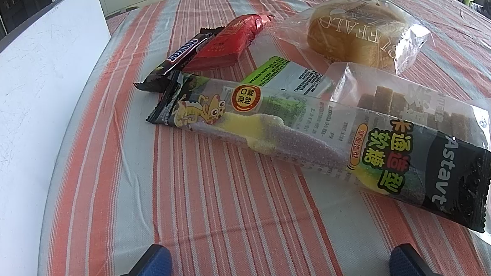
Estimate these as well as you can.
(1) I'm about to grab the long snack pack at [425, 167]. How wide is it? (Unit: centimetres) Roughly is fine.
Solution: Somewhere near 4 cm.
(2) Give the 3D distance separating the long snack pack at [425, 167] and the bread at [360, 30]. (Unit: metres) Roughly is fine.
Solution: Estimated: 0.12 m.
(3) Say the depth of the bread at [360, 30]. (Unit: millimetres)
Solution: I'd estimate 162 mm.
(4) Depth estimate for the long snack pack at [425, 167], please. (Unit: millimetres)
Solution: I'd say 107 mm.
